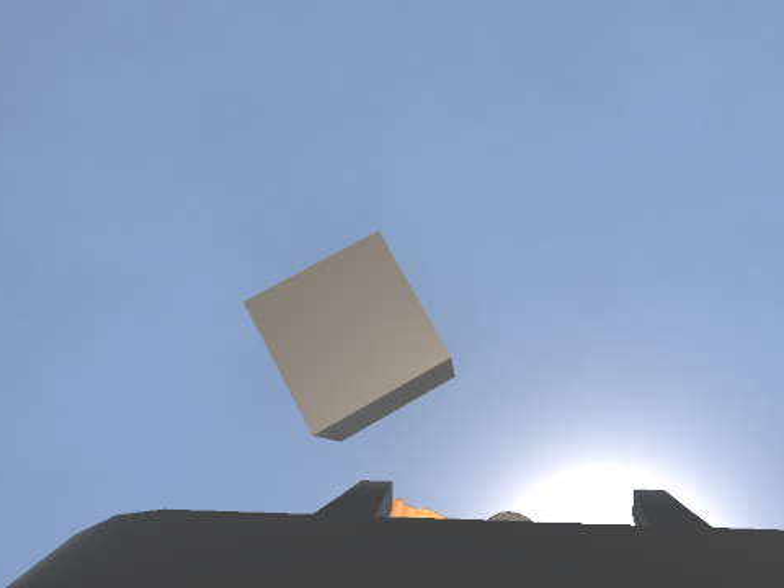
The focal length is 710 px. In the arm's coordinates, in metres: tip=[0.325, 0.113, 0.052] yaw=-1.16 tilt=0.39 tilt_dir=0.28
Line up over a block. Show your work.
Block: at (350, 338)
Going straight down, the gripper lands at: (495, 485)
Gap right in the picture ≈ -0.043 m
Gap up in the picture ≈ 0.039 m
Picture right, in the arm's axes = (cos(yaw), sin(yaw)) = (cos(-1.16), sin(-1.16)) = (0.399, -0.917)
Picture up, in the arm's axes = (-sin(yaw), cos(yaw)) = (0.917, 0.399)
Move = gap right × picture right + gap up × picture up = -0.043 × (0.399, -0.917) + 0.039 × (0.917, 0.399) = (0.019, 0.055) m
Target = tip + move = (0.325, 0.113) + (0.019, 0.055) = (0.344, 0.168) m
Length of the move = √(0.019² + 0.055²) = 0.058 m
Already lined up (within 0.02 m)? 0.058 ≥ 0.02, so no
